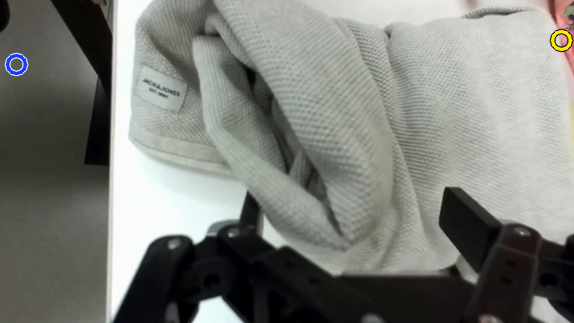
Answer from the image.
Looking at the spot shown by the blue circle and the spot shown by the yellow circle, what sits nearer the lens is the spot shown by the yellow circle.
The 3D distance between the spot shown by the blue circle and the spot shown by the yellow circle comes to 129.1 cm.
